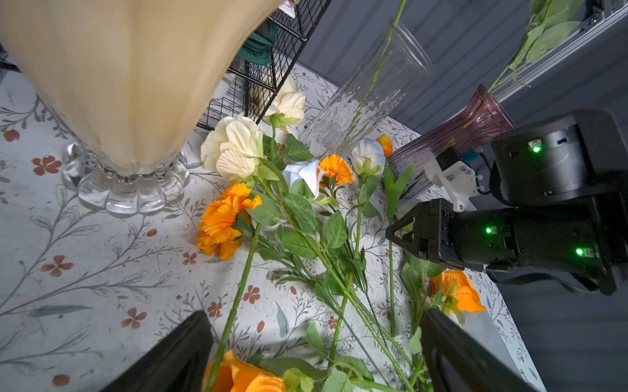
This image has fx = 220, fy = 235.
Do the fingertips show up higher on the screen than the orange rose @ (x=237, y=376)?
yes
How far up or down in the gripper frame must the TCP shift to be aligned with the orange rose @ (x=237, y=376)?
down by 73 mm
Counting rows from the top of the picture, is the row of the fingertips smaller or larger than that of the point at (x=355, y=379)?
smaller
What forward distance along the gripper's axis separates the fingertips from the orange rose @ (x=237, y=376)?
approx. 15 mm
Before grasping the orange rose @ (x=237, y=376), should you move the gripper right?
no
